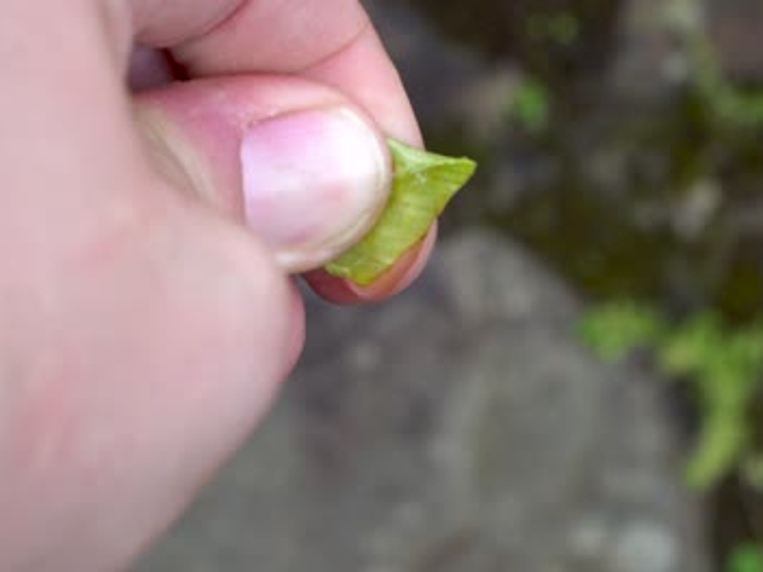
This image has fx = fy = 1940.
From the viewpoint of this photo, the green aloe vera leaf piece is 19.9 cm away.
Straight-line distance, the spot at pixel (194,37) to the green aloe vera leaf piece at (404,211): 2.7 cm.
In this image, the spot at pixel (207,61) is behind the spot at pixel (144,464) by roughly 3.5 cm.
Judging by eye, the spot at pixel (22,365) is 14.8 cm from the camera.
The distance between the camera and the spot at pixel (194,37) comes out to 19.5 cm.
